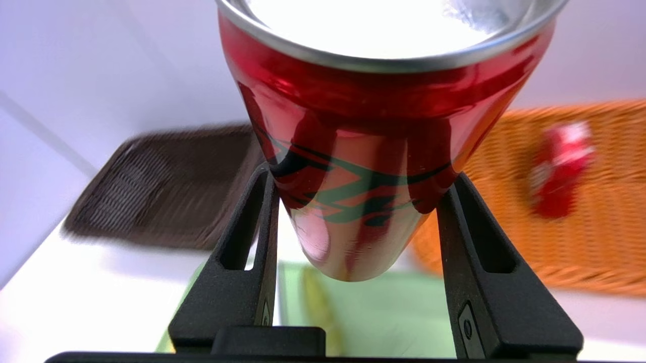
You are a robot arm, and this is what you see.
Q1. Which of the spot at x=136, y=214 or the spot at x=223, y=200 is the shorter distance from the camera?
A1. The spot at x=223, y=200.

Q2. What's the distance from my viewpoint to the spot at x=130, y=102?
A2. 497 millimeters.

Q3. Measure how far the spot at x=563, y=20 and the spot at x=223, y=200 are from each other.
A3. 435 millimeters.

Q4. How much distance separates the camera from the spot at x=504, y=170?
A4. 398 millimeters.

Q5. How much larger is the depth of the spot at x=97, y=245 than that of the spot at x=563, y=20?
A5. 324 millimeters.

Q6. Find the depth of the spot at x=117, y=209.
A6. 534 millimeters.

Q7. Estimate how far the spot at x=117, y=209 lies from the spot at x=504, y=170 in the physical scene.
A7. 578 millimeters.

